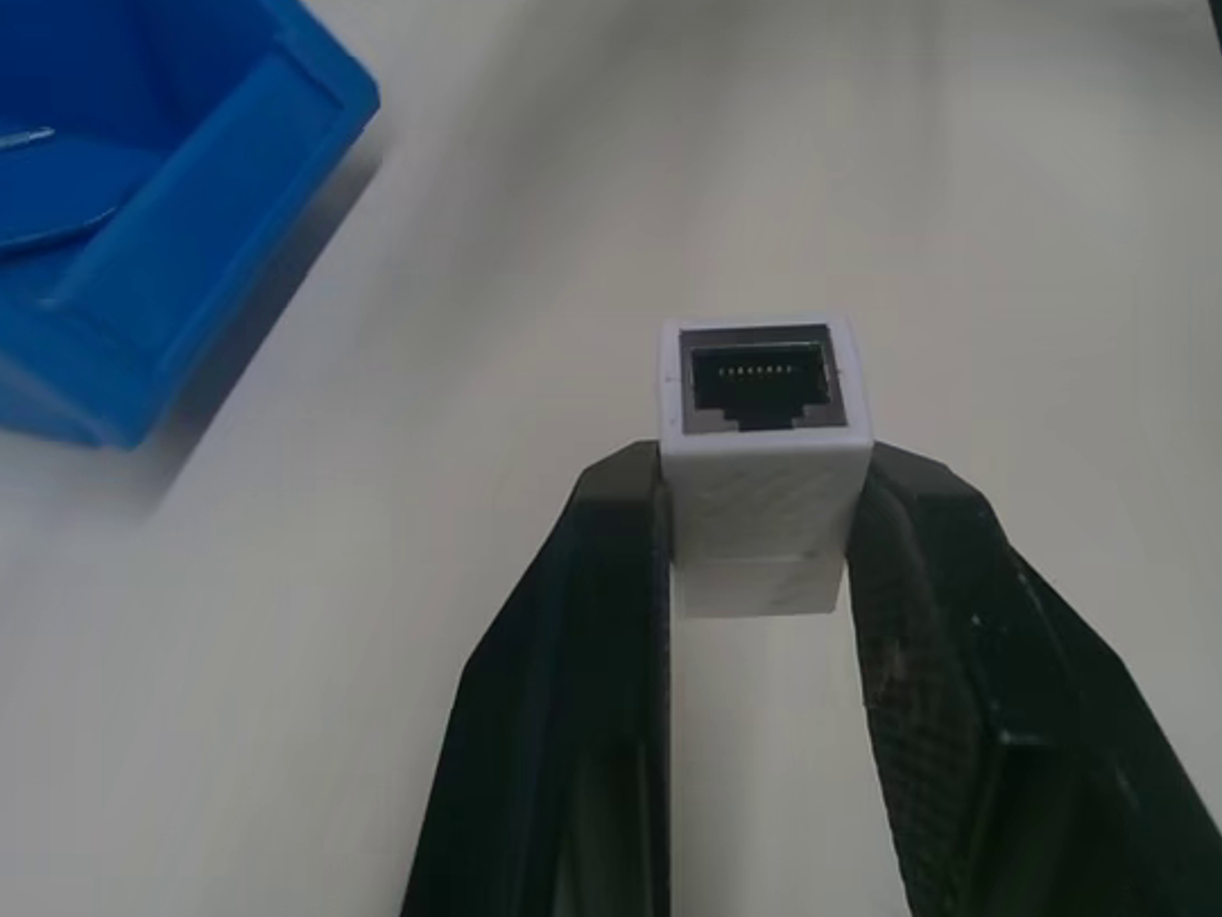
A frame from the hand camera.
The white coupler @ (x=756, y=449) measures 2.0 cm across.
